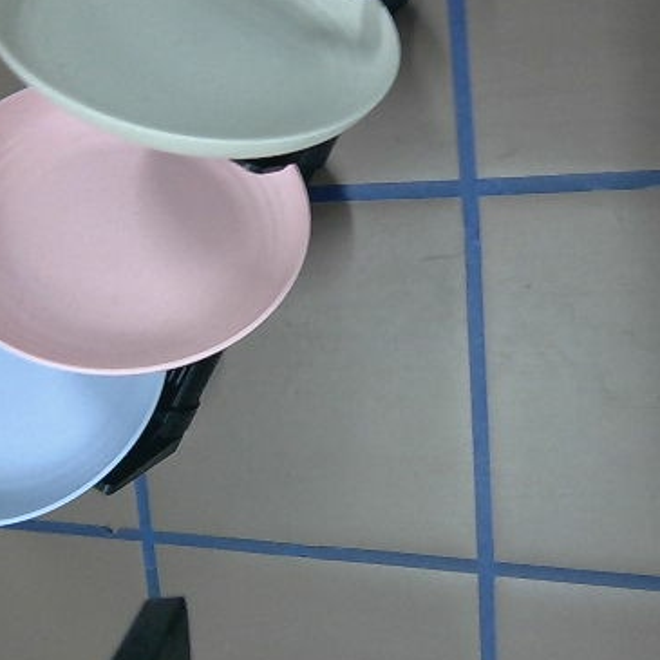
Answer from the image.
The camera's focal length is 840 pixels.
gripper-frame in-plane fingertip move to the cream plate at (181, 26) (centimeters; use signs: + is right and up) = [-11.1, 16.9]
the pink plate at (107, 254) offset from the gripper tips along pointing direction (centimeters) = 30.7
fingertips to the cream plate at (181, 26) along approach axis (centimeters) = 27.8
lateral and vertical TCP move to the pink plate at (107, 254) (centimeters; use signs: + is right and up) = [-16.2, 5.4]
